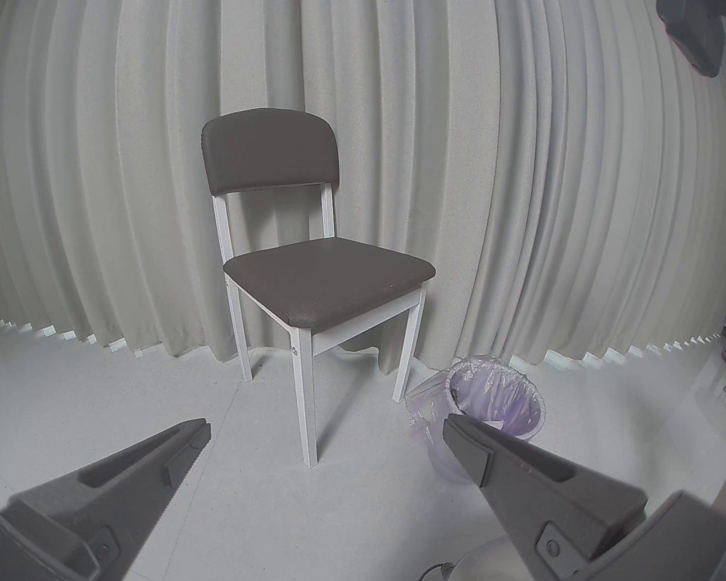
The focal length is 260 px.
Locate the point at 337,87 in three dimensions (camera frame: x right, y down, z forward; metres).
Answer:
(-0.052, -0.560, 0.599)

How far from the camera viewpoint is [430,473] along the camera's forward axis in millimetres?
555

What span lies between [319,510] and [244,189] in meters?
0.770

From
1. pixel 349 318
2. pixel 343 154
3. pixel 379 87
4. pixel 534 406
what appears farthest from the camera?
pixel 343 154

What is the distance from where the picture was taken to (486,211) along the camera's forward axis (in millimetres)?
659

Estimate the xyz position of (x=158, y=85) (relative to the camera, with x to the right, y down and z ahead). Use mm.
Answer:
(-537, -583, 451)

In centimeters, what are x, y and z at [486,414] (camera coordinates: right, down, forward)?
(32.3, 31.0, 59.9)

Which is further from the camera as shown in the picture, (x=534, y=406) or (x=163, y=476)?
(x=534, y=406)

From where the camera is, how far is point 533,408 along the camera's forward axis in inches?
19.41

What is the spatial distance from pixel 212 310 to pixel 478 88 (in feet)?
3.331

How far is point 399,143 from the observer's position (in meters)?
0.608

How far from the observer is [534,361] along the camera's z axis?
93.9 cm

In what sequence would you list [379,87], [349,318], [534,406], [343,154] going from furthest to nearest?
[343,154], [379,87], [534,406], [349,318]

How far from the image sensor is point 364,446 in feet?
2.022

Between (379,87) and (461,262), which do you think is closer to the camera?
(379,87)

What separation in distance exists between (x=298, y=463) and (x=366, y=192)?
0.745 metres

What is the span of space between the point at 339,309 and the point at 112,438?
790 mm

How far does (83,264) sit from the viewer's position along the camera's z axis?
24.28 inches

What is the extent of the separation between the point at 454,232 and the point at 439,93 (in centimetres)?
38.0

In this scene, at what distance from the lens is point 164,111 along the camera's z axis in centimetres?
49.5

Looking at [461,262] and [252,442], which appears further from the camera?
[461,262]

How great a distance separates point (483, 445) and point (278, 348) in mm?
953

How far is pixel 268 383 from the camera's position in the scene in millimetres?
776
